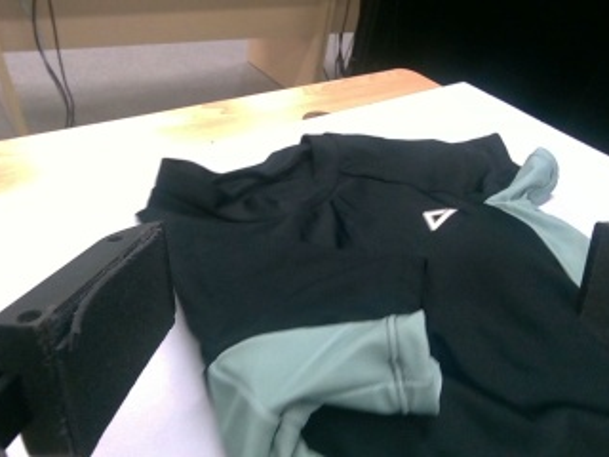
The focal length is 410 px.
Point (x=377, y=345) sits 0.159m from the camera.
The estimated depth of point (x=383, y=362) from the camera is 0.157m.
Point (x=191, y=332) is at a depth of 0.215m.
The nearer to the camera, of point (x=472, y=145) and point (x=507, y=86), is point (x=472, y=145).
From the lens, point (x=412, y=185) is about 0.335m away.
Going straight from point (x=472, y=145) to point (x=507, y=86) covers 0.709m.
